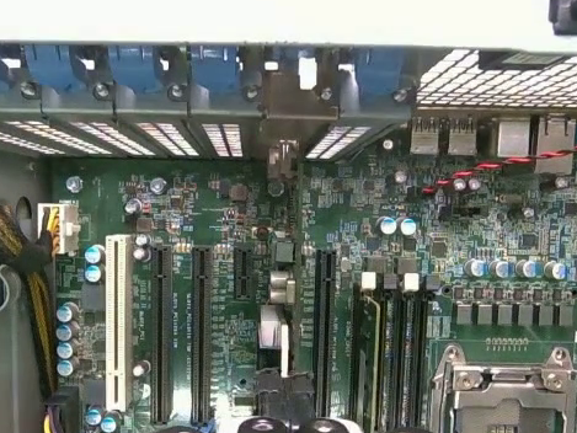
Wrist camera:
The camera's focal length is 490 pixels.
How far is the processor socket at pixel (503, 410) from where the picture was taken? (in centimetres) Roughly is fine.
About 25cm.
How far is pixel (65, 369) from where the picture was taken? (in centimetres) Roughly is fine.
About 23cm.
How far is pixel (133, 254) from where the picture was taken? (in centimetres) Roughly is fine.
About 23cm.
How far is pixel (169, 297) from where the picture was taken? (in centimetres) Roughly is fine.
About 24cm.
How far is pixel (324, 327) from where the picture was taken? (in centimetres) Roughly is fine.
About 24cm.
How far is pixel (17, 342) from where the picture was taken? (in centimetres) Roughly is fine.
About 21cm.
